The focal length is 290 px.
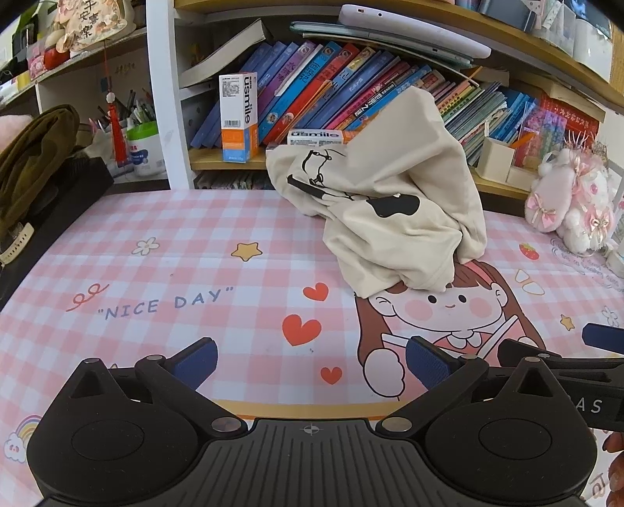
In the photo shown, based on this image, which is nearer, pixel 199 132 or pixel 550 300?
pixel 550 300

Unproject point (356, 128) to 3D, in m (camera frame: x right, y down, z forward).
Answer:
(0.074, -0.240, 0.452)

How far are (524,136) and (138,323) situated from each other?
2.007 feet

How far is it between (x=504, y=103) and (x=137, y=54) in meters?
0.83

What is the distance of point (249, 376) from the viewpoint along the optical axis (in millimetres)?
213

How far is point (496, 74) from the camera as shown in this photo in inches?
15.46

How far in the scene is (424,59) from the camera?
0.33 meters

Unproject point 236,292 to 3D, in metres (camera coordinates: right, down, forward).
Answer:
(-0.076, 0.022, 0.280)

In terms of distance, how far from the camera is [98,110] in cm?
53.0

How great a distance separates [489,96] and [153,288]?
1.954 ft

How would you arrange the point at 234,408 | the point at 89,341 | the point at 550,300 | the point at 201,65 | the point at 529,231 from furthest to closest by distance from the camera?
1. the point at 529,231
2. the point at 201,65
3. the point at 550,300
4. the point at 89,341
5. the point at 234,408

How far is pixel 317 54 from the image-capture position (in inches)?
14.67

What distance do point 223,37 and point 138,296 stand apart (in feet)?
1.93

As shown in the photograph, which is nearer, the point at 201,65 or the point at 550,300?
the point at 550,300

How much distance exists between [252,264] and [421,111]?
24.7cm

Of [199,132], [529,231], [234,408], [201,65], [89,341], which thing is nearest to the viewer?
[234,408]

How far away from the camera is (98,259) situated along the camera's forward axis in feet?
1.03

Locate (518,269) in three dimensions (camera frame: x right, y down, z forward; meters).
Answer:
(0.275, 0.000, 0.320)

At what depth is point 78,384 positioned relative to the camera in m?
0.06

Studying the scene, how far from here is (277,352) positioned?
9.11 inches

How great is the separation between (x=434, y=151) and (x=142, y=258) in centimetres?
34.9

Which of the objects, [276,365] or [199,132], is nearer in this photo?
[276,365]

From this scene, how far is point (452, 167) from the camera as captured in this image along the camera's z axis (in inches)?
10.29
